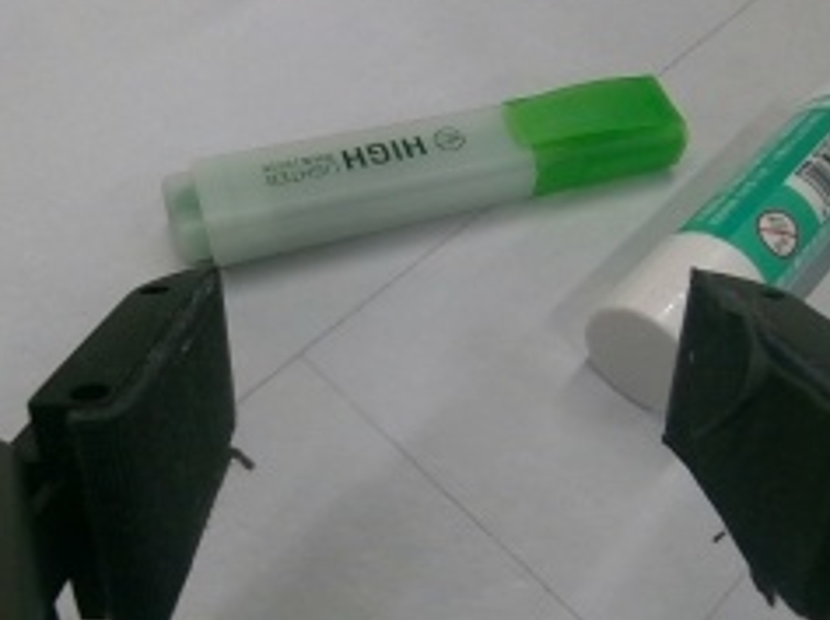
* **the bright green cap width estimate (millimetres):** 23
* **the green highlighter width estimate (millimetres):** 23
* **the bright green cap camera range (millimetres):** 174
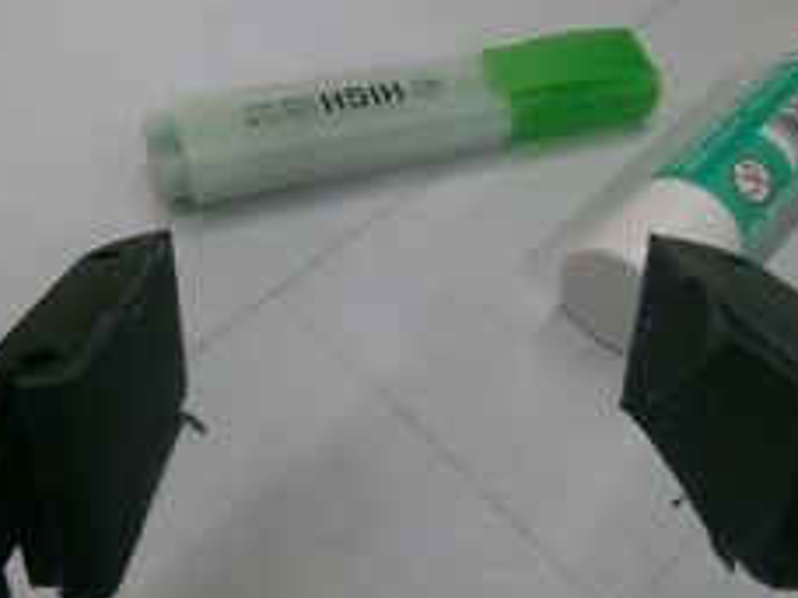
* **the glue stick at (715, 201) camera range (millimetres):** 145
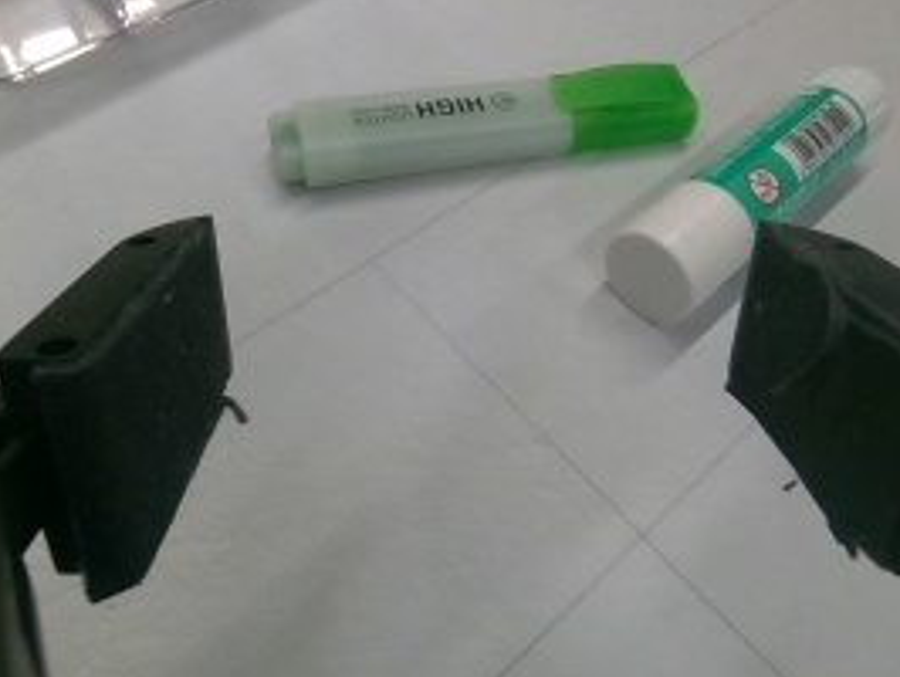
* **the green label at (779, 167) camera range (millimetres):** 180
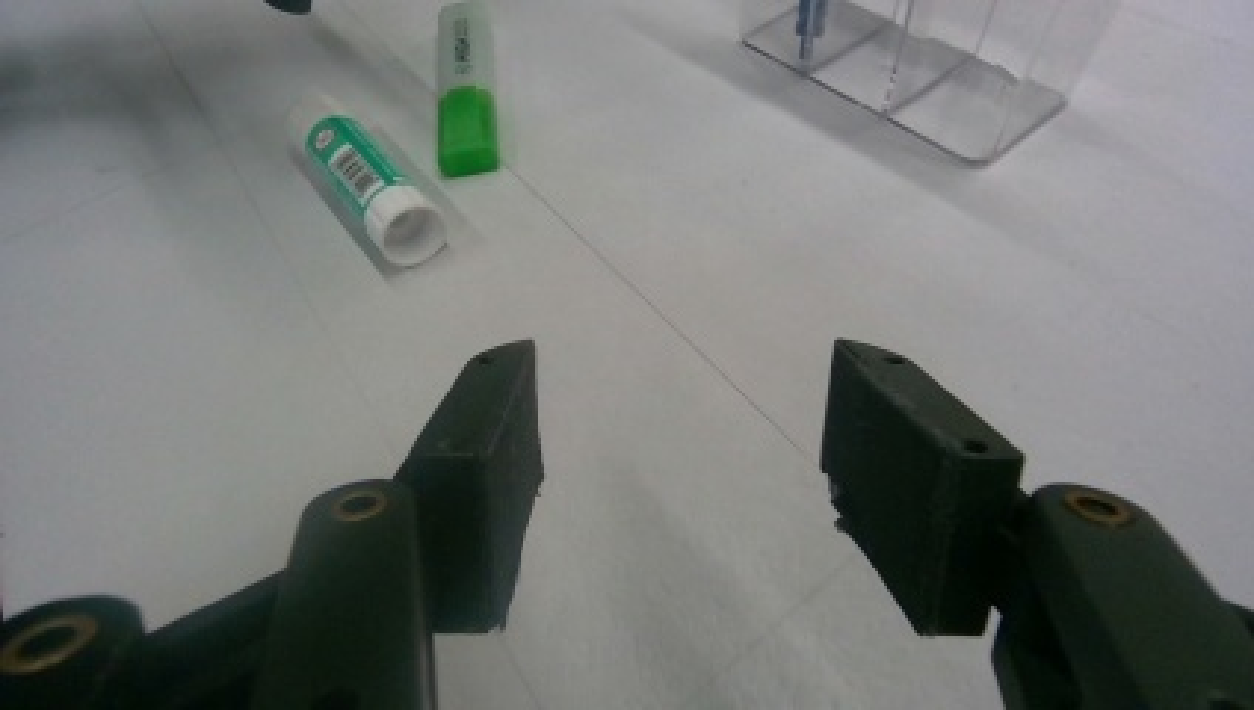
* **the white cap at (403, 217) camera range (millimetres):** 219
